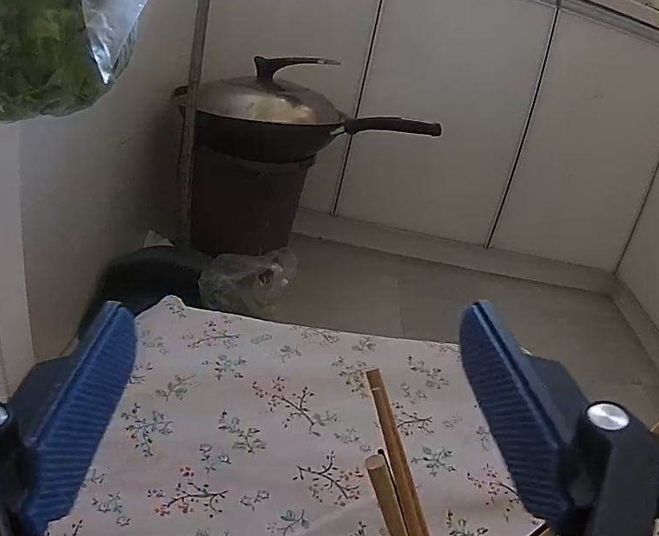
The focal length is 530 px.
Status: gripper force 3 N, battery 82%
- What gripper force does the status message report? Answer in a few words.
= 3 N
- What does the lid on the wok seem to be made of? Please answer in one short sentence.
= The lid seems to be made of shiny metal.
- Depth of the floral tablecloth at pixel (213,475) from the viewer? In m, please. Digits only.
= 0.410
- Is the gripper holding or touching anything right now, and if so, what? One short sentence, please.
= The gripper doesn't appear to be holding anything between its fingers.
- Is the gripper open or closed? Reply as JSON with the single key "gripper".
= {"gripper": "open"}
